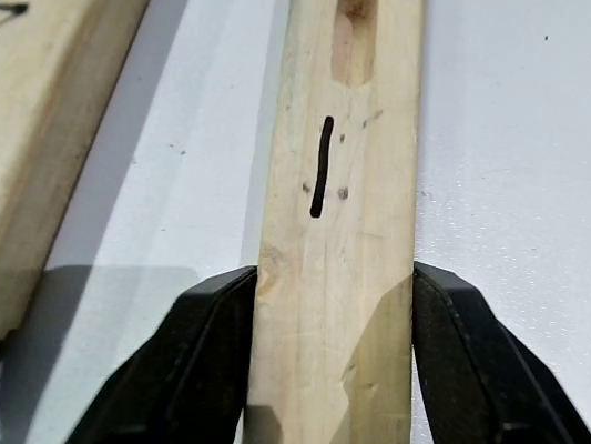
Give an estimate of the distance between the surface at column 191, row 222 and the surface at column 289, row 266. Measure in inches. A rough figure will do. approximately 2 in
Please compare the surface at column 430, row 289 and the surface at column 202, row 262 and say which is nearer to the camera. the surface at column 430, row 289
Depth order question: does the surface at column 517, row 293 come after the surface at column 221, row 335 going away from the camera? yes
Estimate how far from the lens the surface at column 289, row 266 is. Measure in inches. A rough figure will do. approximately 3 in
